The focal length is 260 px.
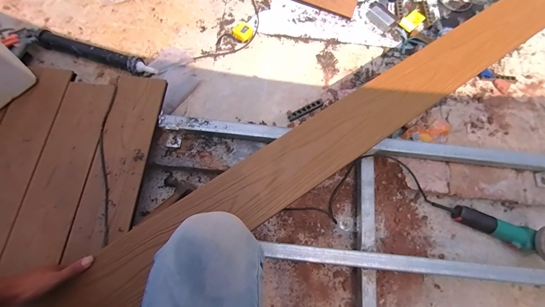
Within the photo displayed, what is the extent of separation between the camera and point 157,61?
94.2cm

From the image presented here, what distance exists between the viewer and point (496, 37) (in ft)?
2.289

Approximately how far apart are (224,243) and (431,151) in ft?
2.309

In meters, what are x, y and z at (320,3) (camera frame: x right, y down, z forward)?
(0.193, -0.606, 1.051)

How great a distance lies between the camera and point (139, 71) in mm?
892

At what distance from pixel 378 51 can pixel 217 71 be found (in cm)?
62.3

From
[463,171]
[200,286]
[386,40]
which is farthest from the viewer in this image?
[386,40]

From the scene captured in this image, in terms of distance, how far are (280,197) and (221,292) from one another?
273 mm

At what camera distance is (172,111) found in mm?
879

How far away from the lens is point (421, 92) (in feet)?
2.118

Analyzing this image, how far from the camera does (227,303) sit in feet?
1.024

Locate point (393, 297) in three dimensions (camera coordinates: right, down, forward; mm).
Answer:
(346, 412, 743)

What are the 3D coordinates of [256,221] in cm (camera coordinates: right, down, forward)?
(-3.3, 14.2, 54.6)

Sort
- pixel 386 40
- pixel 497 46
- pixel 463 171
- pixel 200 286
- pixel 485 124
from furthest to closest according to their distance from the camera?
pixel 386 40 > pixel 485 124 > pixel 463 171 > pixel 497 46 > pixel 200 286

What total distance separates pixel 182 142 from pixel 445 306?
2.960 ft

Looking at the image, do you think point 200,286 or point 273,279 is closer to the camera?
point 200,286

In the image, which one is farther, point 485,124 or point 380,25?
point 380,25

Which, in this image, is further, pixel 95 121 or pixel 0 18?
pixel 0 18

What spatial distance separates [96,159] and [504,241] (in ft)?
3.873

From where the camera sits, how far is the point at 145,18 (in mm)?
1007

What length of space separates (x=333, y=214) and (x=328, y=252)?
16.5cm

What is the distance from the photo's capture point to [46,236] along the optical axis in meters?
0.629

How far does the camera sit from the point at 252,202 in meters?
0.556
